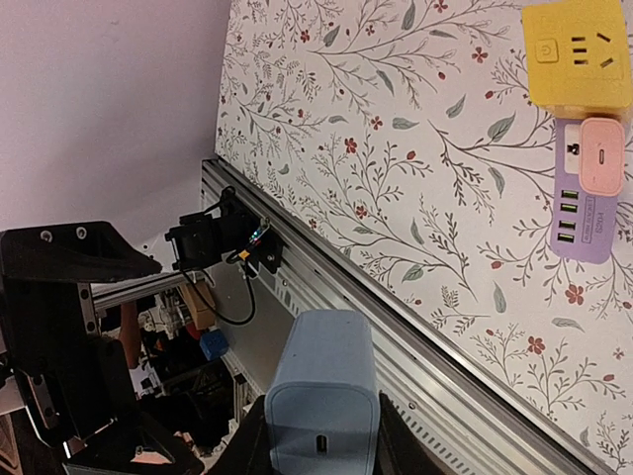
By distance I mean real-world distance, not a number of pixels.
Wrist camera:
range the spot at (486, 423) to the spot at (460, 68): 0.366 metres
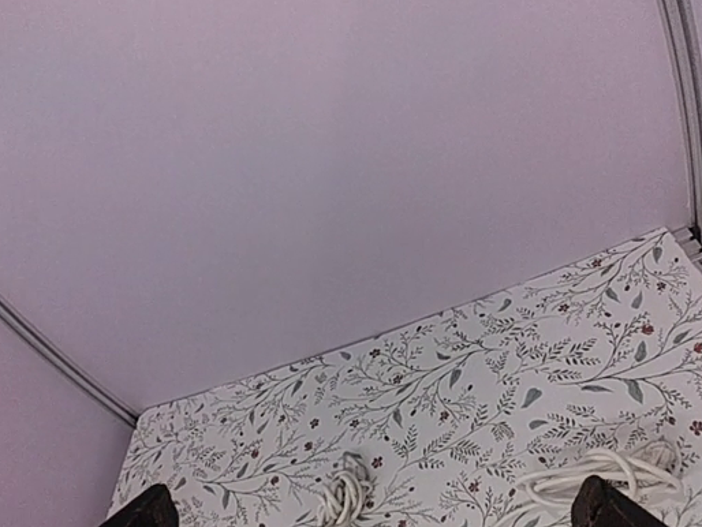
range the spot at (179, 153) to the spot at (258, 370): 0.438 metres
